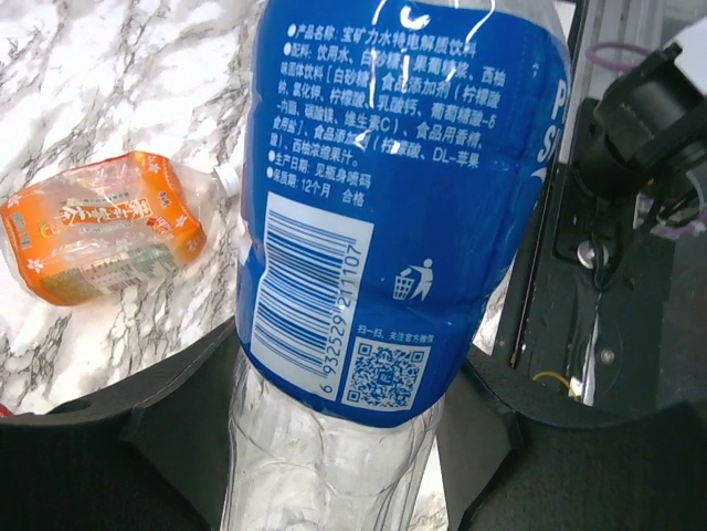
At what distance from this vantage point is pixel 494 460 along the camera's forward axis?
7.6 centimetres

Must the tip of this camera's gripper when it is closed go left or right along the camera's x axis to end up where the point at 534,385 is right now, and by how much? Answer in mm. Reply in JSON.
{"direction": "right", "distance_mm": 42}

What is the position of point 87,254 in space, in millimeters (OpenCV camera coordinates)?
(-218, -13, 347)

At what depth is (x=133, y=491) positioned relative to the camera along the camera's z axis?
7.1 centimetres

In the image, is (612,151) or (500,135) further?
(612,151)

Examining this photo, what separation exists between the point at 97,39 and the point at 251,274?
0.573 metres

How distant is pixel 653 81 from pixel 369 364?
0.357 m

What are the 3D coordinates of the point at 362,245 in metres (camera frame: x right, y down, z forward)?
(0.001, -0.004, 0.076)

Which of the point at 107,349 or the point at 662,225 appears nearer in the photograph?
the point at 107,349

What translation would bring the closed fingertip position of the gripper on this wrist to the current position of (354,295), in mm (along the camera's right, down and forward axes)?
(6, -14, -69)

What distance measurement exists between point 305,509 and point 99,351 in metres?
0.355

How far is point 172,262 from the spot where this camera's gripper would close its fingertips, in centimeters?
28.5

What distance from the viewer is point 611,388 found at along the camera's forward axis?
381mm

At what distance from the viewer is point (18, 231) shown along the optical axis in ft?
1.113

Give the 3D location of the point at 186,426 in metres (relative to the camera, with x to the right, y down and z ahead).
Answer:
(-0.037, 0.033, 0.092)

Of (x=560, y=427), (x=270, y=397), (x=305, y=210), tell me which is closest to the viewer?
(x=560, y=427)

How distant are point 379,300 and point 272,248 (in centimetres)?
2.3

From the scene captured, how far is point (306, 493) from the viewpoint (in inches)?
4.22

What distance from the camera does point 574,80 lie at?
19.50 inches

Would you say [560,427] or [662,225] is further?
[662,225]

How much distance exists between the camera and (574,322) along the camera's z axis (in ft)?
1.320

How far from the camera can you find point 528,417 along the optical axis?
65mm

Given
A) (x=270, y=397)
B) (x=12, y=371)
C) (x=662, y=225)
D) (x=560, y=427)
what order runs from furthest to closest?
(x=662, y=225), (x=12, y=371), (x=270, y=397), (x=560, y=427)

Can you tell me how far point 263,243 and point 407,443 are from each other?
0.057m

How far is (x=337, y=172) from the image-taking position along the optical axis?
72 mm

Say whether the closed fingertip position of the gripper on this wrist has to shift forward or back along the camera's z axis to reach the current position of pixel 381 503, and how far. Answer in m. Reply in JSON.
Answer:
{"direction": "back", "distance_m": 0.039}
